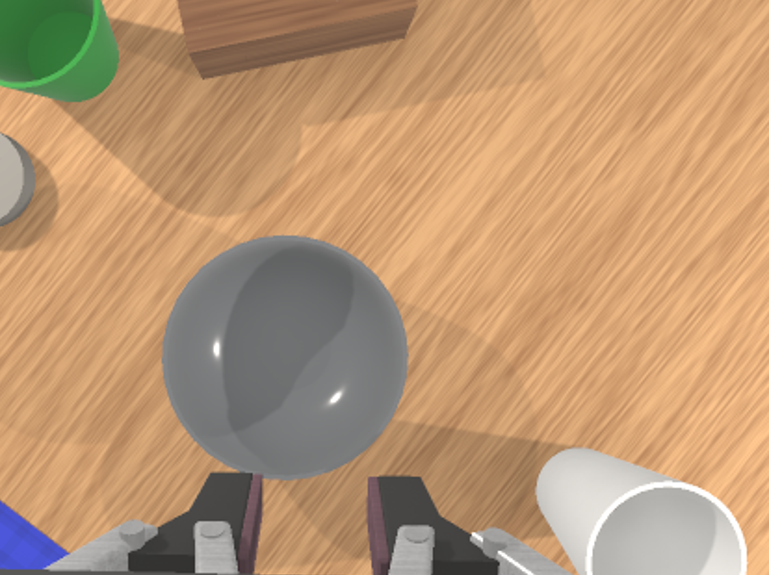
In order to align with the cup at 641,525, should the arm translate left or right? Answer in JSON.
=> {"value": "right"}
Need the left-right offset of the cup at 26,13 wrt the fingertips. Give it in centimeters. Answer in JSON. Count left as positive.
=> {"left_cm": 19.5}
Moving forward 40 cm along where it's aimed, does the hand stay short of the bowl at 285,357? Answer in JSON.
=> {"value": false}
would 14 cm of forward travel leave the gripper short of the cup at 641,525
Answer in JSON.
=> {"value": true}
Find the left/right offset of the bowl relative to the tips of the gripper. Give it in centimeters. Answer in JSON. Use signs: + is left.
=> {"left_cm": 2.5}
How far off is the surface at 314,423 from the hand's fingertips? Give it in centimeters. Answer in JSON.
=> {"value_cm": 30.0}
